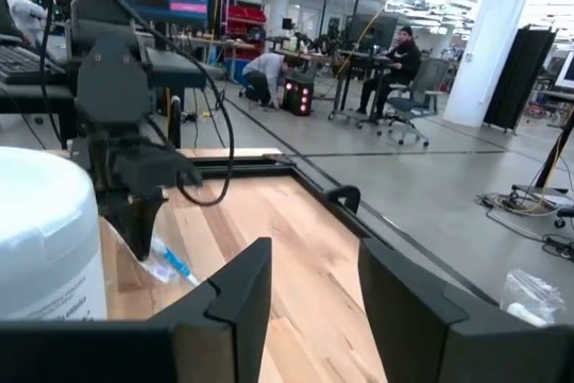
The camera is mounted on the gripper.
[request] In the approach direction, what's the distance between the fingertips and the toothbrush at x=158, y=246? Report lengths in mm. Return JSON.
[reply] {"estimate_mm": 316}
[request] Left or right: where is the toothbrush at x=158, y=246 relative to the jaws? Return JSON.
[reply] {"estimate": "left"}
